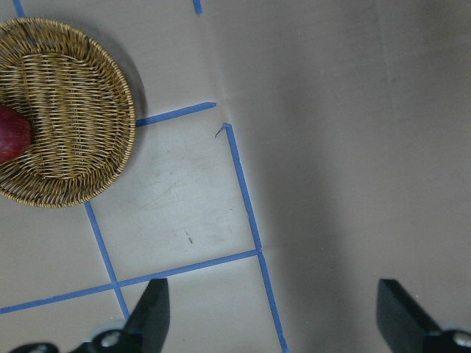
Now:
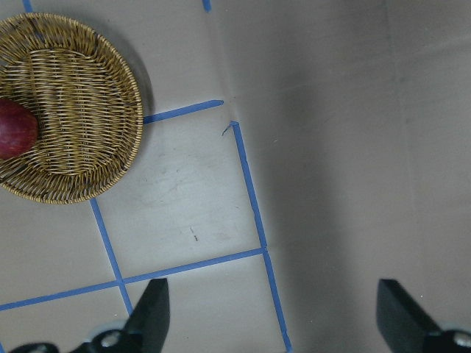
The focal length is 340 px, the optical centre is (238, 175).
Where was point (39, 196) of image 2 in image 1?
[33, 200]
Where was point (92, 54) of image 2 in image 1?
[84, 58]
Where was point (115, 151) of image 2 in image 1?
[109, 154]
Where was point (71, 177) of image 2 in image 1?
[65, 181]
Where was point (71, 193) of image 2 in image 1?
[64, 197]
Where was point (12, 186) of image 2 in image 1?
[6, 190]
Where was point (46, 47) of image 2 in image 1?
[39, 51]
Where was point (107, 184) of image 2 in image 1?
[101, 187]
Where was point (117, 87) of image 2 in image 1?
[109, 90]
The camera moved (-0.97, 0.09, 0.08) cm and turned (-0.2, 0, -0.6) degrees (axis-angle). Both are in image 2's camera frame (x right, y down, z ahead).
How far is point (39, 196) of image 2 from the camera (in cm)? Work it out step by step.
Same point in image 1: (33, 200)
Lens distortion: small
With the camera's turn undone = (33, 200) rotated by (0.2, 0, 0.6) degrees = (33, 197)
Disparity in x = 33 - 39 = -6 px, too small to triangulate
Depth: about 47.9 cm
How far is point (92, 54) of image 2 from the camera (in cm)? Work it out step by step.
Same point in image 1: (84, 58)
Lens distortion: small
With the camera's turn undone = (84, 58) rotated by (0.2, 0, 0.6) degrees = (85, 55)
Disparity in x = 85 - 92 = -7 px, too small to triangulate
Depth: about 45.9 cm
